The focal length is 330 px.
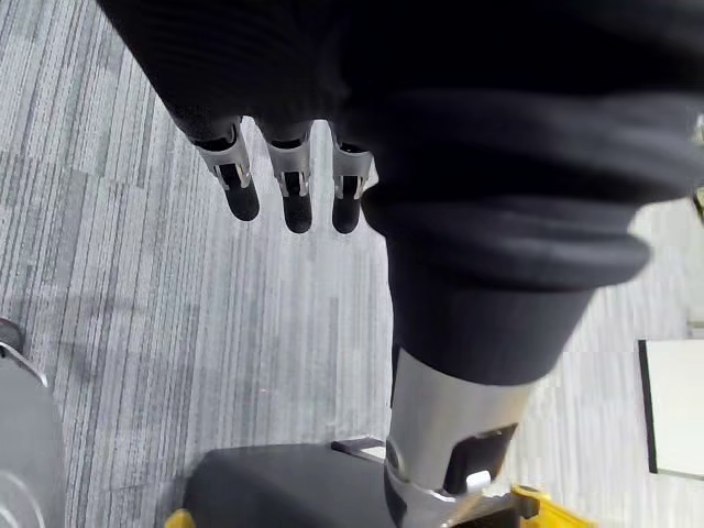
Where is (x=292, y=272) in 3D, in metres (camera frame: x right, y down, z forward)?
(-0.137, -0.003, 0.661)

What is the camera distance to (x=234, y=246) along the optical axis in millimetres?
599

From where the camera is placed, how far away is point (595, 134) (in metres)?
0.046

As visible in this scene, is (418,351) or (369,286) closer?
(418,351)

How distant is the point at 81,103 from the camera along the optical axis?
0.490 metres

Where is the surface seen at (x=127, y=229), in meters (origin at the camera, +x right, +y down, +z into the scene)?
(-0.355, -0.068, 0.505)

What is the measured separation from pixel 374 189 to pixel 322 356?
0.646 meters

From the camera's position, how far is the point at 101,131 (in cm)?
50.1

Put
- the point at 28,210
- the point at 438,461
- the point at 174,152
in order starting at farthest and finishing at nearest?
1. the point at 174,152
2. the point at 28,210
3. the point at 438,461

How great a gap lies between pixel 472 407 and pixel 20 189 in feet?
2.028

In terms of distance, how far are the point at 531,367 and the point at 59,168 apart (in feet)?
2.073

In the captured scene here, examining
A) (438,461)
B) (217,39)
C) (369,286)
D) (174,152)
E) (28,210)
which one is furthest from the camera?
(369,286)

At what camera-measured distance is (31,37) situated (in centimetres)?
46.2

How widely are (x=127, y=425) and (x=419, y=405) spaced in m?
0.543

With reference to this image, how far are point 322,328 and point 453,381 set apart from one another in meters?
0.602

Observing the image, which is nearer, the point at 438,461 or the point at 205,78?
the point at 205,78

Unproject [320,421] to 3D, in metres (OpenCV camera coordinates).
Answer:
(-0.079, 0.296, 0.661)

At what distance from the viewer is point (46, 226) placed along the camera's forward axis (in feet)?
1.479

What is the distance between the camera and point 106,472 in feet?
1.499

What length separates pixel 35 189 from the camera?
0.449 meters

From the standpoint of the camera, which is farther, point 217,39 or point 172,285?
point 172,285

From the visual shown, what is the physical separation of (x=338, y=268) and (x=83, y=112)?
48.9 centimetres

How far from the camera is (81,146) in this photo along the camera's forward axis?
48.5cm
